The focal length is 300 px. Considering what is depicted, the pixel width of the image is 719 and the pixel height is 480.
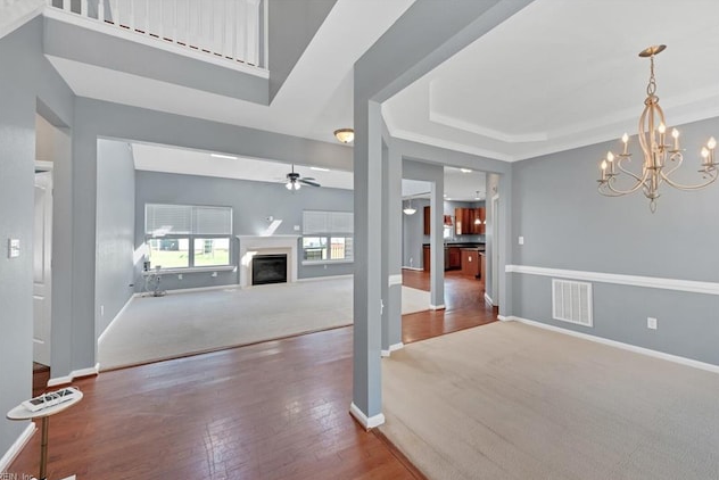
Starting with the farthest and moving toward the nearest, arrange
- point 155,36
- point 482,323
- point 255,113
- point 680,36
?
point 482,323 → point 255,113 → point 155,36 → point 680,36

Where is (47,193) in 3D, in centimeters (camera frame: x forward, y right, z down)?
(313, -329, -49)

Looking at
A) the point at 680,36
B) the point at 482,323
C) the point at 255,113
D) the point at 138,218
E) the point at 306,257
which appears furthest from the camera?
the point at 306,257

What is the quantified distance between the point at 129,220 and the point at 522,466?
23.7 feet

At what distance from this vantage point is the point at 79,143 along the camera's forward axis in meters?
2.85

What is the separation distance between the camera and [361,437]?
2058 millimetres

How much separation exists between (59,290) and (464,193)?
972 centimetres

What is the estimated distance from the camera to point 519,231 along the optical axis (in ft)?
15.6

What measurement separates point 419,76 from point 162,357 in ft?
12.7

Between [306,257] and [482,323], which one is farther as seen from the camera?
[306,257]

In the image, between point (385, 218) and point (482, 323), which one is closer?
point (385, 218)

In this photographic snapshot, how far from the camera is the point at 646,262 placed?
3458 millimetres

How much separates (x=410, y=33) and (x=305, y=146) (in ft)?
7.86

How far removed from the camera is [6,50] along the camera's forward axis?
1.81 metres

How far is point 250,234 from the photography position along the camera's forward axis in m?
8.17

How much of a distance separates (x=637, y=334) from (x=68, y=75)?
629 cm

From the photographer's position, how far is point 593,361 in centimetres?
324

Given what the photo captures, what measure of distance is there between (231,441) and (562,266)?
4.47 m

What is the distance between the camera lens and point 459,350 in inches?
140

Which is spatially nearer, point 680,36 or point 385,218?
point 680,36

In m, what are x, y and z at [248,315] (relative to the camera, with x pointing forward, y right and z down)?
(5.15, -1.93, 1.31)

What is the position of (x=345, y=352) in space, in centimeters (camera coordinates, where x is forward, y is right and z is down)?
(357, -17, 135)

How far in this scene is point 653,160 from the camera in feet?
7.67
